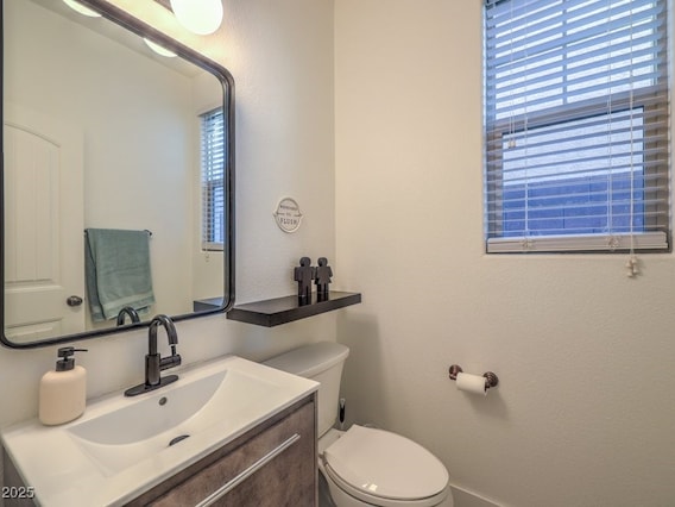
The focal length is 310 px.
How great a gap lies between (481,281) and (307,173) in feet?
3.19

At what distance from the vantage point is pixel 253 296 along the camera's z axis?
4.32ft

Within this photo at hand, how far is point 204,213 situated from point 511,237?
1239 millimetres

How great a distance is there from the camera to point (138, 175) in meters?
1.01

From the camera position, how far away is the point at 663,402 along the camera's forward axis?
3.33 feet

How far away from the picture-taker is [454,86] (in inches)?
53.7

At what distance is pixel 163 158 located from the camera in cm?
107

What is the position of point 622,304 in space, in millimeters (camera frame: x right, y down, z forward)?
(1011, 179, 1065)

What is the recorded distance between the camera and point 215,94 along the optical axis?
1175mm

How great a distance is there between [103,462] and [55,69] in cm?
99

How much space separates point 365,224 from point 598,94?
1072mm

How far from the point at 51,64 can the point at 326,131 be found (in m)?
1.11

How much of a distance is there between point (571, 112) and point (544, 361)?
3.22ft

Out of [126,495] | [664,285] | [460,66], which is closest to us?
[126,495]

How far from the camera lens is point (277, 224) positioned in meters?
1.41

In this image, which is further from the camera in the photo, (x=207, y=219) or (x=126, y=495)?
(x=207, y=219)

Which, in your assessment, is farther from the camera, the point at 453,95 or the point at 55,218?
the point at 453,95

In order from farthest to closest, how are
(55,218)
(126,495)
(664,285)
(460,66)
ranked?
(460,66), (664,285), (55,218), (126,495)

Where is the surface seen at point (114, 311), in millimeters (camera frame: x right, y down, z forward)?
(-653, 169, 933)

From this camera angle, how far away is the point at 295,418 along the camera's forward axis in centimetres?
86

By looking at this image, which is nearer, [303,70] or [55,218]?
[55,218]

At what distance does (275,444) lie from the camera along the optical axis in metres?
0.80

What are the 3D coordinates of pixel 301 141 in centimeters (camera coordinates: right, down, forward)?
(-18, -56, 153)
